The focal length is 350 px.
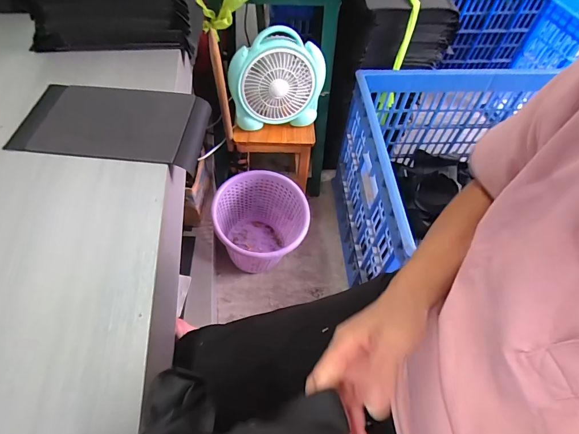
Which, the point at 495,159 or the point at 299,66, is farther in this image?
the point at 299,66

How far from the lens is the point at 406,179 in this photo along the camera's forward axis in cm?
116.6

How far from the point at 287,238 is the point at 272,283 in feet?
0.528

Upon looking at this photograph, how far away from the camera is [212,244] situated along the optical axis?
98.8 cm

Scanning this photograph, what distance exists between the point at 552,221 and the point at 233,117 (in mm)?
827

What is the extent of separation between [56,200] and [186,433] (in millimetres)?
349

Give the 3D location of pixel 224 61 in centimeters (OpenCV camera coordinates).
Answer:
(-31.1, -73.8, 162.1)

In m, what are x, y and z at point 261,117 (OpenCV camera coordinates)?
(-0.076, -0.264, 0.914)

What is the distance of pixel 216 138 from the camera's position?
121.9 cm

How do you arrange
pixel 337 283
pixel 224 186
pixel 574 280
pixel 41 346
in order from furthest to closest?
pixel 337 283, pixel 224 186, pixel 41 346, pixel 574 280

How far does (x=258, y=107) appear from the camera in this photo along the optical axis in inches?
35.27

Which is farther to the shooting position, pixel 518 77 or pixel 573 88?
pixel 518 77

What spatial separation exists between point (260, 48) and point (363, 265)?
0.641 metres

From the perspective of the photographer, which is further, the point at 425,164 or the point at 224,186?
the point at 425,164

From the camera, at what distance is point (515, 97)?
1.129 m

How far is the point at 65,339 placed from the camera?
0.345 metres

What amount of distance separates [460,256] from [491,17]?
5.170ft

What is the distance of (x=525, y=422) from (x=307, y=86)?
801mm

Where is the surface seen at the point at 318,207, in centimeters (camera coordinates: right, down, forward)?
(10.9, -3.8, 136.5)

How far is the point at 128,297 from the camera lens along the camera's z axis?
0.362 metres

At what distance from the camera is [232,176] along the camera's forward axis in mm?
1036

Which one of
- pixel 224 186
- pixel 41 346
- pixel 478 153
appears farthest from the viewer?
pixel 224 186

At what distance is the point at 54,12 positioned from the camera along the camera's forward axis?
0.544 metres
